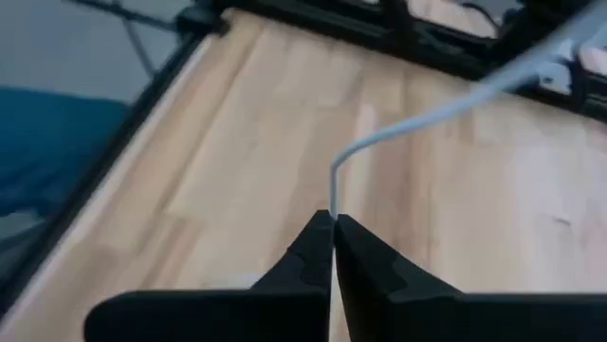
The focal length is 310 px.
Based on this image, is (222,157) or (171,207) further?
(222,157)

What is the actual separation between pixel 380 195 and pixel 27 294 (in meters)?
0.256

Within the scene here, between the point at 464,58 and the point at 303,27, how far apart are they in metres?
0.198

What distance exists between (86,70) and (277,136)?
49.47 inches

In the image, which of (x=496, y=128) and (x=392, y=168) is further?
(x=496, y=128)

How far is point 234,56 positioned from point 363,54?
153mm

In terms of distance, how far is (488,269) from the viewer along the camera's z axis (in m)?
0.249

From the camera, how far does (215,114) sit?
284 millimetres

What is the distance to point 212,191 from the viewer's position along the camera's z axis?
243 mm

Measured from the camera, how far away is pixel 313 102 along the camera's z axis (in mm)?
314

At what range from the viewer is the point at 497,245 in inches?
10.32

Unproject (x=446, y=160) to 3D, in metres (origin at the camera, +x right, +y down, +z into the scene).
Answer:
(0.140, -0.012, 0.304)

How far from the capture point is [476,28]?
449 millimetres

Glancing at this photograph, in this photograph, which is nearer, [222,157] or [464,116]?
[222,157]

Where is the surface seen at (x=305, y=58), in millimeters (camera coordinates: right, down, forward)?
(1, -129, 348)

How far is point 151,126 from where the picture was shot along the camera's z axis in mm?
265

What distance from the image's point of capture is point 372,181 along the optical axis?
275mm

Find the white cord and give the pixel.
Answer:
(416,121)
